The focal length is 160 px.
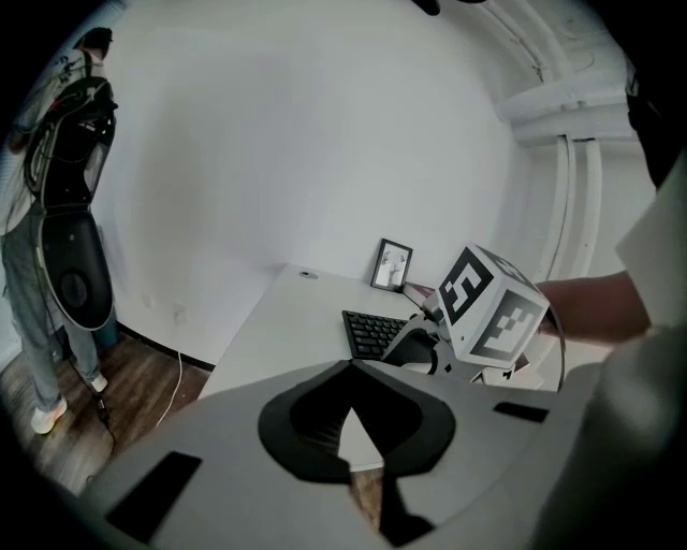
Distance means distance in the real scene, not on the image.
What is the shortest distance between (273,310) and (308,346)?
107 millimetres

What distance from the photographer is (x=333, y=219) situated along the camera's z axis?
0.593 meters

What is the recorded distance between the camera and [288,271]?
1.728 ft

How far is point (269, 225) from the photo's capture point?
562 millimetres

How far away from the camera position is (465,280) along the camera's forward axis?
0.112 m

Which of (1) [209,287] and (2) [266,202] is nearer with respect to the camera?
(2) [266,202]

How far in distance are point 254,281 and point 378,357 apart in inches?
22.84

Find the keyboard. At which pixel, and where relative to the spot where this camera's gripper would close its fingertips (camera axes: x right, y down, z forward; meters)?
(369, 331), offset (0.039, 0.049, 0.179)

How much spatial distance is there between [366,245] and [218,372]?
0.601 meters

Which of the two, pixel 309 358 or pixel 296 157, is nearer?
pixel 309 358

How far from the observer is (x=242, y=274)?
1.966 ft

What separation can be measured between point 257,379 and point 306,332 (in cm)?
11.7

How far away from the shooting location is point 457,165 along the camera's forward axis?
58.1 cm

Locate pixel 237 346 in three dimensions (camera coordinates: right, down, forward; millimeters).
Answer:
(-142, 94, 183)

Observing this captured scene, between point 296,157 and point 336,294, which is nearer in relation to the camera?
point 336,294

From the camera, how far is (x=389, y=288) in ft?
2.173

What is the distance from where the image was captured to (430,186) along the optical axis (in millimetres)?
601

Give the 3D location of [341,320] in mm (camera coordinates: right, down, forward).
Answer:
(-6, 93, 330)
